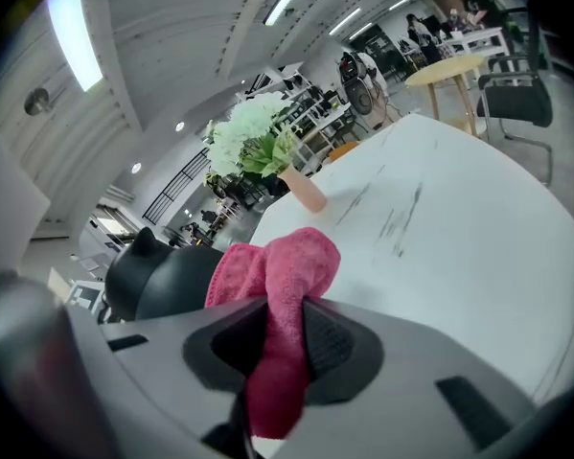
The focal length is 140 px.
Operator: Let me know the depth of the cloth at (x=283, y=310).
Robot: 0.086 m
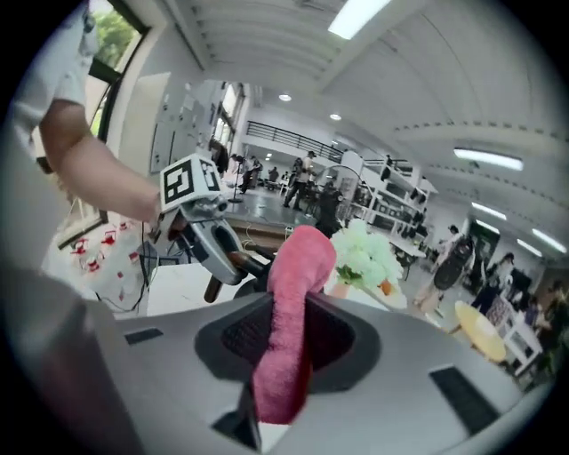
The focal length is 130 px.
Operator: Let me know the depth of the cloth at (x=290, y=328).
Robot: 0.080 m
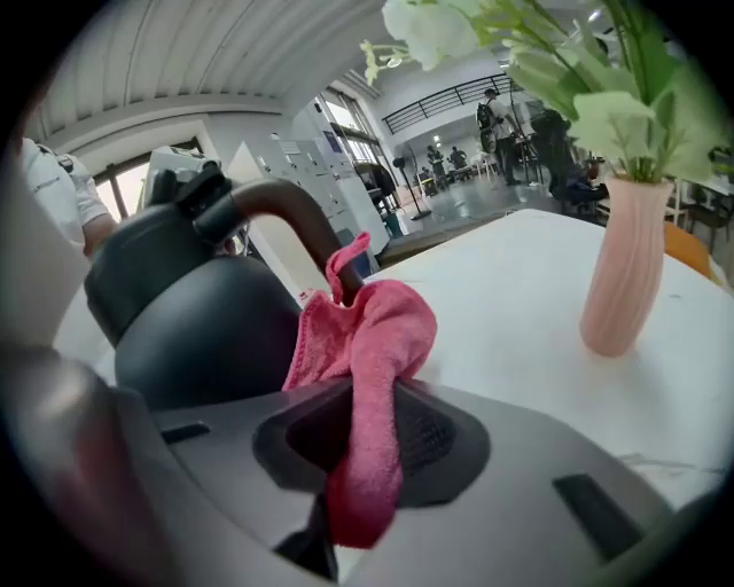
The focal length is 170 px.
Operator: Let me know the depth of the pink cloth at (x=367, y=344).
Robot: 0.099 m
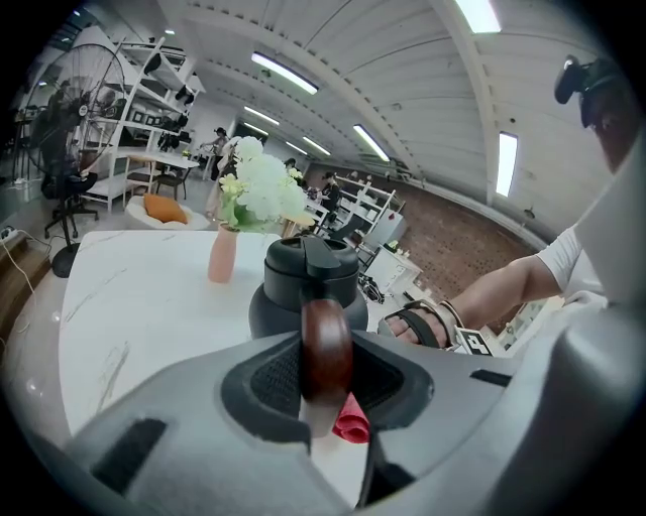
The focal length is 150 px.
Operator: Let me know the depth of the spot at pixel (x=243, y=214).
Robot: 0.233 m
